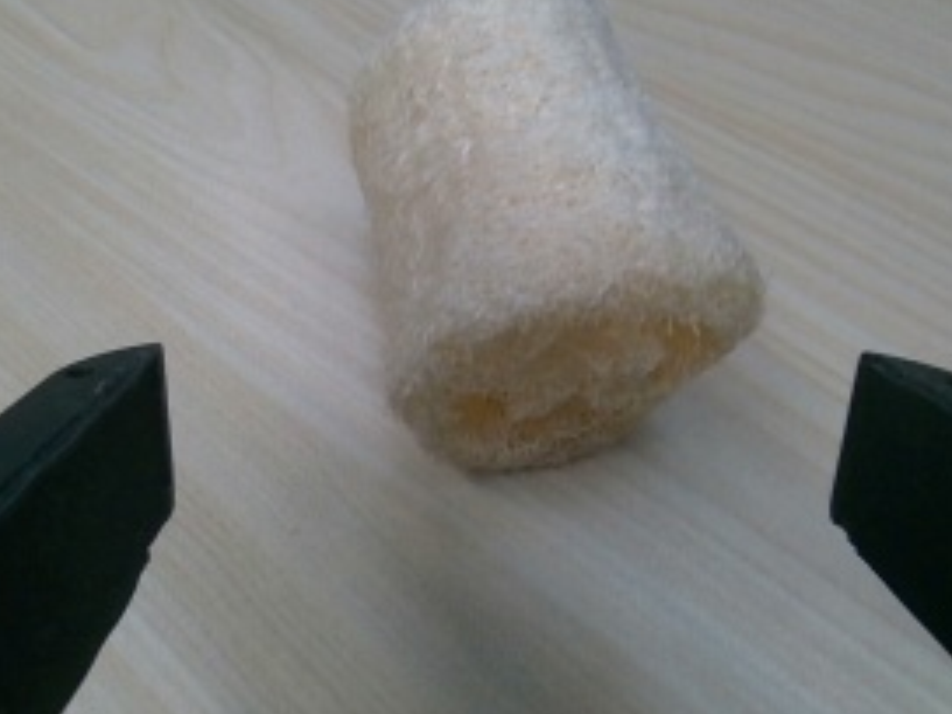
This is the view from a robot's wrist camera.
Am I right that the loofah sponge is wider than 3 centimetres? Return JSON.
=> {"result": true}
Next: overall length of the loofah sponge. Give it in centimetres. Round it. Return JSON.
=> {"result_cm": 8}
